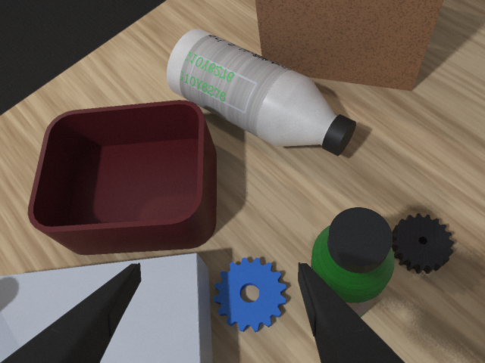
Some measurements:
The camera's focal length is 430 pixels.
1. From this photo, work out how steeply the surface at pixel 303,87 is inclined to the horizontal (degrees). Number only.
34
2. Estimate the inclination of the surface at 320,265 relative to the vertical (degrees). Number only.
22
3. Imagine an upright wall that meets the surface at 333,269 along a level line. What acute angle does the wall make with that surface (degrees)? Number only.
21
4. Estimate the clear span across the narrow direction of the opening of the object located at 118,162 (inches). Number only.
4
